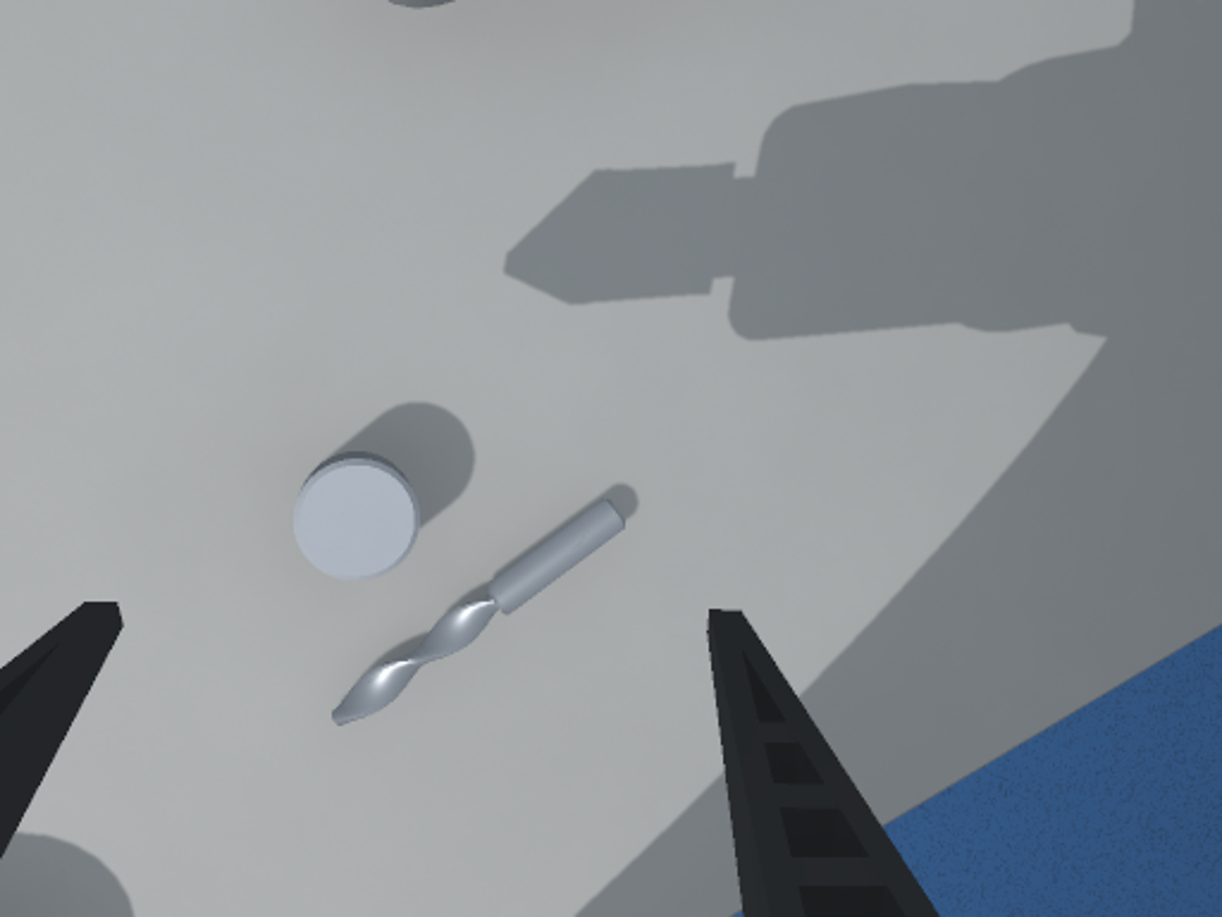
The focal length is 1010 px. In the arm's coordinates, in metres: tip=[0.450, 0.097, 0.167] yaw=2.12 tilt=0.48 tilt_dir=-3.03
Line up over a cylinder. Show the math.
Cylinder: pixel (356, 517)
Going straight down, the gripper lands at: (392, 519)
Error right in the image ~ -0.008 m
Error up in the image ~ 0.001 m
Image right, in the arm's axes = (cos(yaw), sin(yaw)) = (cos(2.12), sin(2.12)) = (-0.522, 0.853)
Image up, in the arm's axes = (-sin(yaw), cos(yaw)) = (-0.853, -0.522)
Move = error right * image right + error up * image up = -0.008 * (-0.522, 0.853) + 0.001 * (-0.853, -0.522) = (0.003, -0.007) m
Goal = tip + move = (0.450, 0.097) + (0.003, -0.007) = (0.453, 0.090) m
Length of the move = sqrt(0.003**2 + (-0.007)**2) = 0.008 m
Lined up already (within 0.02 m)? 0.008 < 0.02, so yes
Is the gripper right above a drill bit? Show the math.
Drill bit: pixel (483, 610)
Going straight down, the gripper lands at: (392, 519)
Error right in the image ~ 0.024 m
Error up in the image ~ -0.026 m
Image right, in the arm's axes = (cos(yaw), sin(yaw)) = (cos(2.12), sin(2.12)) = (-0.522, 0.853)
Image up, in the arm's axes = (-sin(yaw), cos(yaw)) = (-0.853, -0.522)
Move = error right * image right + error up * image up = 0.024 * (-0.522, 0.853) + (-0.026) * (-0.853, -0.522) = (0.010, 0.034) m
Goal = tip + move = (0.450, 0.097) + (0.010, 0.034) = (0.460, 0.131) m
Length of the move = sqrt(0.010**2 + 0.034**2) = 0.035 m
Lined up (within 0.02 m)? 0.035 >= 0.02, so no
